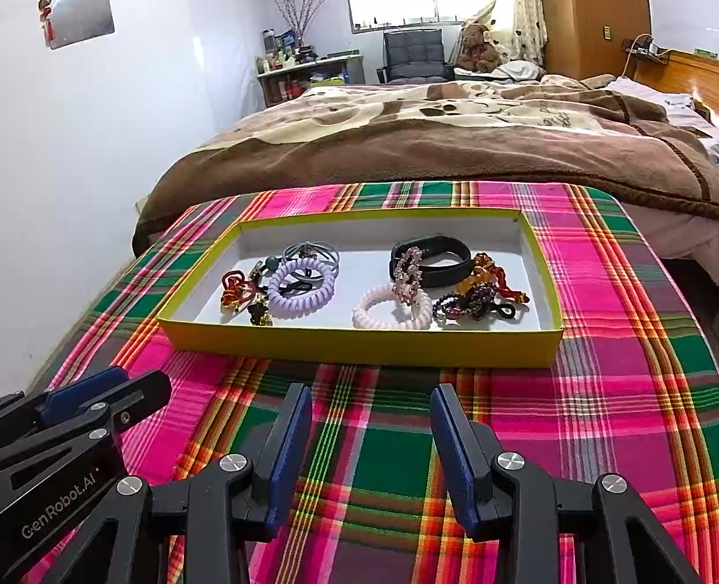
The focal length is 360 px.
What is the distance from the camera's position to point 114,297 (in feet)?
1.13

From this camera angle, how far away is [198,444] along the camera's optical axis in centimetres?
19.2

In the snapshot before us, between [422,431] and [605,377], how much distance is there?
0.396 ft

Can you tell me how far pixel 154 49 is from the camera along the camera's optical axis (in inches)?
52.87

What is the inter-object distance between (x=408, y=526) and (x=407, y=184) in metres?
0.39

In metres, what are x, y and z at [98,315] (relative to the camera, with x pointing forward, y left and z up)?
(0.323, 0.294, -0.024)

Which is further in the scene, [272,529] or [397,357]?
[397,357]

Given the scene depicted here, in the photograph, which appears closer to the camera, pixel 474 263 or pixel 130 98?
pixel 474 263

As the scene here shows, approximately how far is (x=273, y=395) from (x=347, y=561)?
0.11 m

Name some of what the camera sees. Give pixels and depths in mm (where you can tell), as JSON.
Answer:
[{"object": "black band", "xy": [432, 261]}, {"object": "shallow yellow box", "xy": [360, 345], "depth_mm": 211}, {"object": "pink coil bracelet", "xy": [391, 310]}, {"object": "lilac coil bracelet", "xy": [304, 287]}]

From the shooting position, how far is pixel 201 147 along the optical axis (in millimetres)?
950

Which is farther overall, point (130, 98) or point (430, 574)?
point (130, 98)

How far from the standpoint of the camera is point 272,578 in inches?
4.91

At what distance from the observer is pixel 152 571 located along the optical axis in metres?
0.05

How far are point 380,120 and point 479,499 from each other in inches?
39.91

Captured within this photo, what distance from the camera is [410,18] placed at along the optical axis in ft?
7.42

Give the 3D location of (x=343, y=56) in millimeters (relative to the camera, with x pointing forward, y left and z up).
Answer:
(2306, 134, 1806)

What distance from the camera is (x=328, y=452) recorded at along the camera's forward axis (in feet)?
0.59
